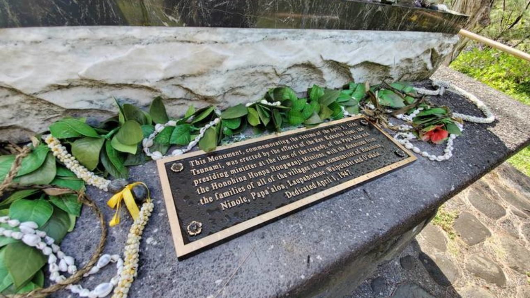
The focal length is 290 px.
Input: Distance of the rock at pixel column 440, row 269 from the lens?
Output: 1023 millimeters or so.
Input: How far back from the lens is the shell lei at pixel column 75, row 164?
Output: Depth: 582 millimeters.
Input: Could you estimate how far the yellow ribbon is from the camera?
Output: That's 537 millimeters.
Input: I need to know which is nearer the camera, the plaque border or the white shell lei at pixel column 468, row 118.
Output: The plaque border is in front.
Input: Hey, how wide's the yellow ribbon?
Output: I'd say 57 millimeters.
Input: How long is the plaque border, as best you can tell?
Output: around 477 millimeters
